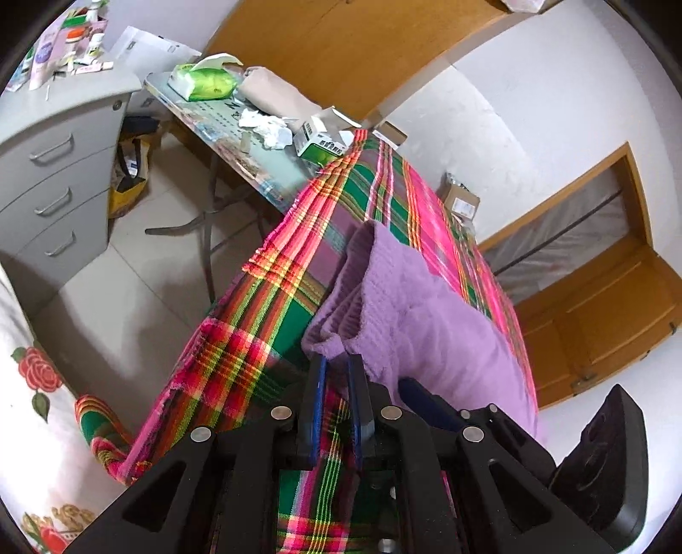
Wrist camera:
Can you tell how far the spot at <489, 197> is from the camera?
1302 millimetres

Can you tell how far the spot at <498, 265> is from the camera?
1825 millimetres

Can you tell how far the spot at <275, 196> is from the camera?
395 millimetres

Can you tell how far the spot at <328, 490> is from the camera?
104 millimetres

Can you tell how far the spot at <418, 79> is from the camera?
737 millimetres

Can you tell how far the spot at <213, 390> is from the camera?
97 millimetres

